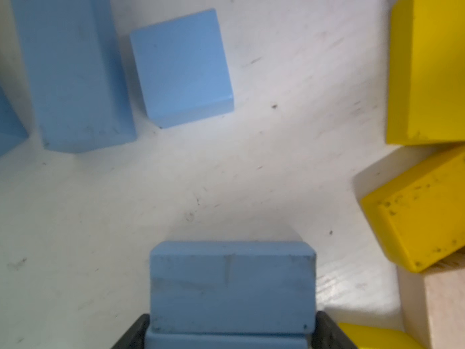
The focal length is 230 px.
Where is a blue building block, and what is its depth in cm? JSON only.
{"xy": [179, 52], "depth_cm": 7.6}
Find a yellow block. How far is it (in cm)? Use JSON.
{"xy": [437, 29], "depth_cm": 7.7}
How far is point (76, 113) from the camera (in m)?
0.08
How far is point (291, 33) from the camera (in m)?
0.09
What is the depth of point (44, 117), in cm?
7.7
